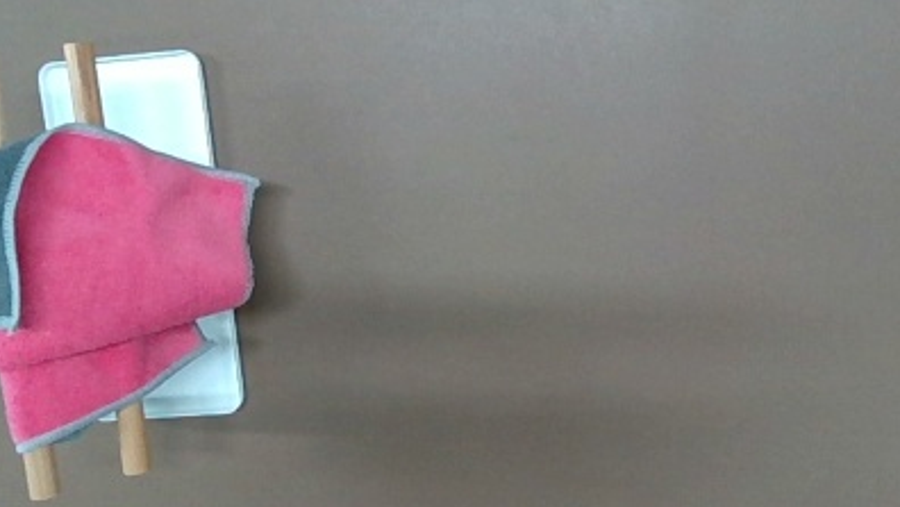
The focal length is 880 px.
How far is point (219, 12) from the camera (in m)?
0.55
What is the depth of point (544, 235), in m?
0.56
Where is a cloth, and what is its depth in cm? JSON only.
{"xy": [96, 244], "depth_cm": 45.6}
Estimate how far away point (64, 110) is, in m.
0.56
